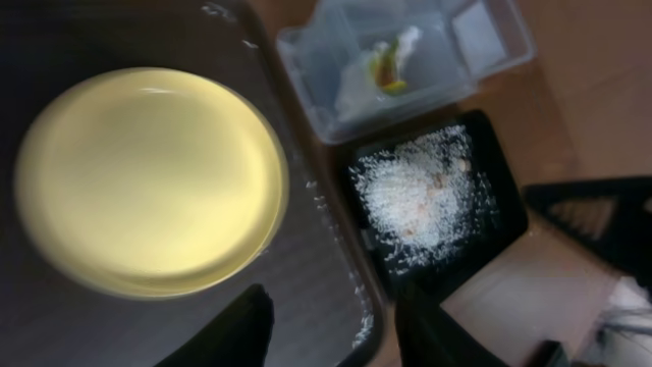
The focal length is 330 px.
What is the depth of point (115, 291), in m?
0.243
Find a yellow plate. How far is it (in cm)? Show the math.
Pixel: (153, 169)
Edge pixels: (152, 68), (152, 297)
Size in pixels = 297 - 68 = 229 px
Actual size ≈ 19.1 cm
Distance = focal length * actual size / size in pixels = 330 * 19.1 / 229 = 27.5 cm
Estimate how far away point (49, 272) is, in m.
0.227
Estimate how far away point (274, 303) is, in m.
0.301
